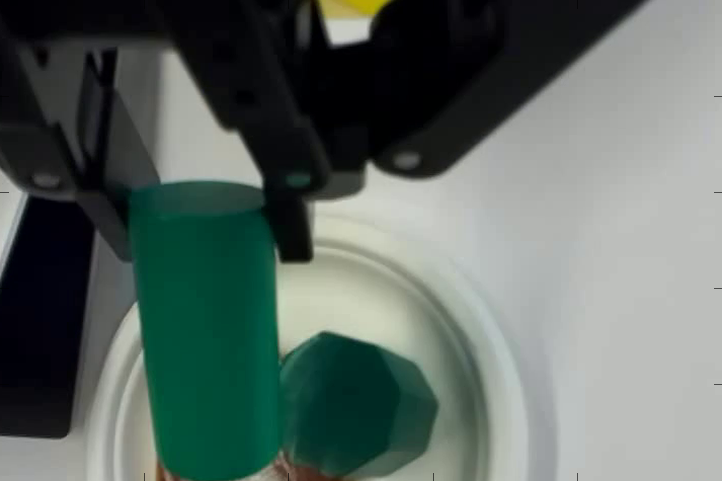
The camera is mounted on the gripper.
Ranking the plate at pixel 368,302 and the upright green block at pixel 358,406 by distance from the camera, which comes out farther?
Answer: plate
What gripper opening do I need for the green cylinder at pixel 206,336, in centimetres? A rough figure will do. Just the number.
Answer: 3
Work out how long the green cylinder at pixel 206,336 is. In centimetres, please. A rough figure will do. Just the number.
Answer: 7
